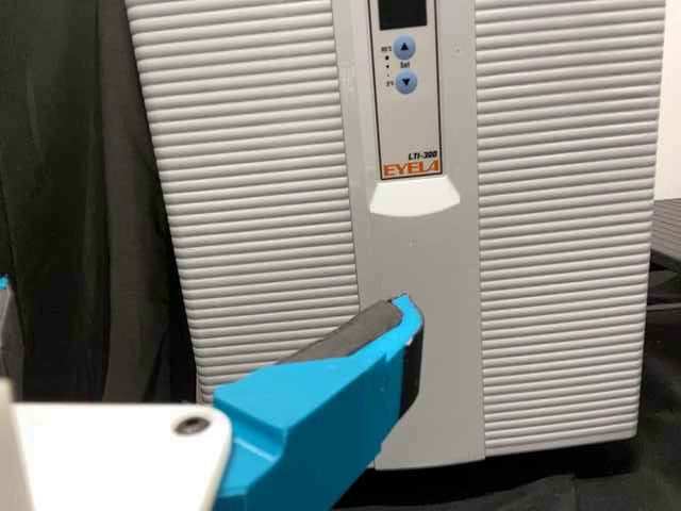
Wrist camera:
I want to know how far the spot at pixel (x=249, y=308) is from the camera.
334 millimeters
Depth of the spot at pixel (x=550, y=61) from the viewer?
297 millimeters
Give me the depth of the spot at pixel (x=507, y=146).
309 millimeters
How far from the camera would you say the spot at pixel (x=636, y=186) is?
317 millimeters
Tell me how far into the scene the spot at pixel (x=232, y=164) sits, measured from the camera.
310 millimeters
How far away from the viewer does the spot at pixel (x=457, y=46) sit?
294 millimeters
